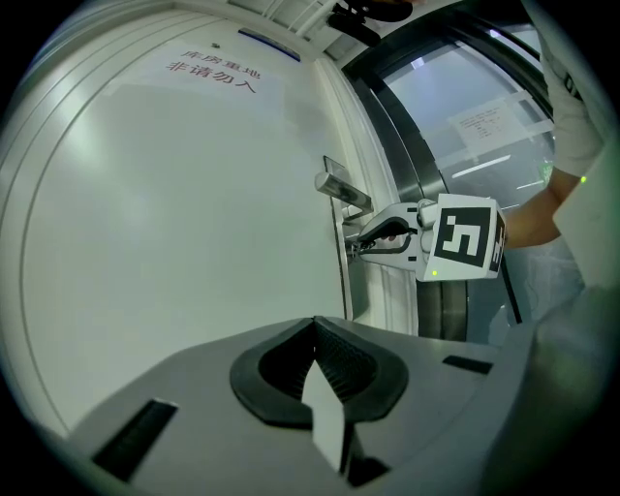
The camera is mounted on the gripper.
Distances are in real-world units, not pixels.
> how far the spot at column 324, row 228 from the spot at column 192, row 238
Around 18.3 centimetres
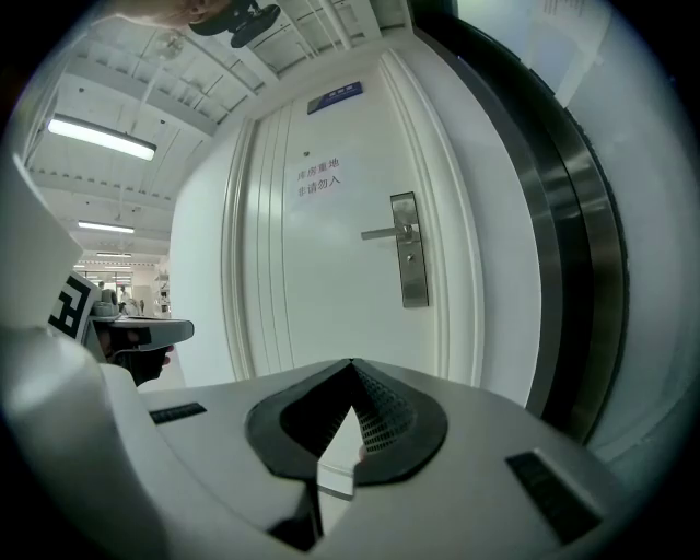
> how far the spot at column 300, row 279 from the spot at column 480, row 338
Around 58.6 centimetres
